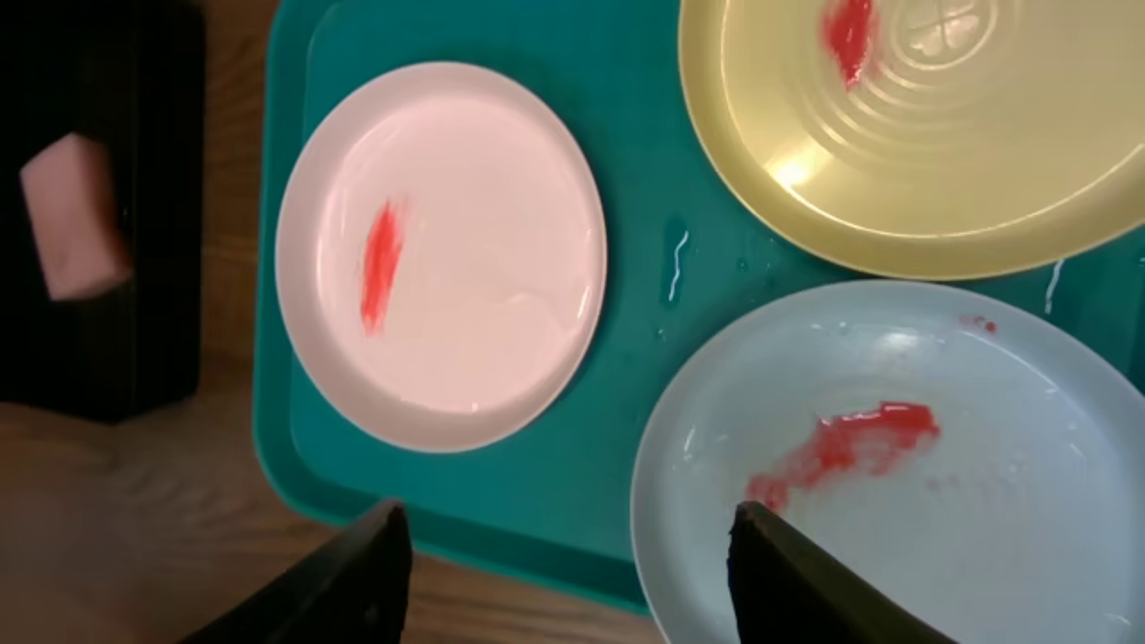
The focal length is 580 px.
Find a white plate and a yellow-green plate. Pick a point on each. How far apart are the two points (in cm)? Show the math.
White plate: at (464, 233), depth ≈ 29.5 cm
Yellow-green plate: at (966, 144), depth ≈ 21.5 cm
Gap across the image ≈ 20.3 cm
Depth gap = 29.5 - 21.5 = 8.0 cm
Distance = sqrt(gap across the image^2 + depth gap^2) = sqrt(20.3^2 + 8.0^2) = 21.8 cm
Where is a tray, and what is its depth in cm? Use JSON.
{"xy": [618, 367], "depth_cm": 27.1}
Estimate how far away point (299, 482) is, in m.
0.333
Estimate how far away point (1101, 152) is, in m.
0.198
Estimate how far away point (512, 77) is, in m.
0.282
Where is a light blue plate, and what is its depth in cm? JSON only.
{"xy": [949, 517], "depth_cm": 21.5}
